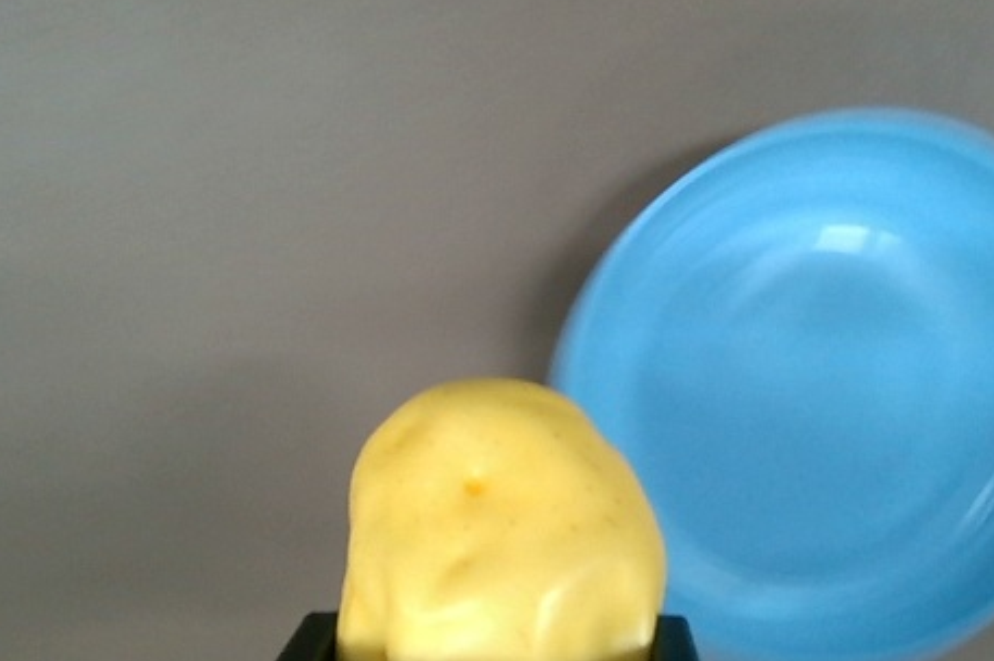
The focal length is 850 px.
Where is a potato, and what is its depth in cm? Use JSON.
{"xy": [503, 581], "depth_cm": 13.4}
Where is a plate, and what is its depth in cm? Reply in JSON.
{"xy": [847, 353], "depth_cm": 30.5}
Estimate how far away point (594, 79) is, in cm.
28.6
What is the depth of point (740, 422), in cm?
30.7
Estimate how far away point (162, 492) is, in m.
0.303
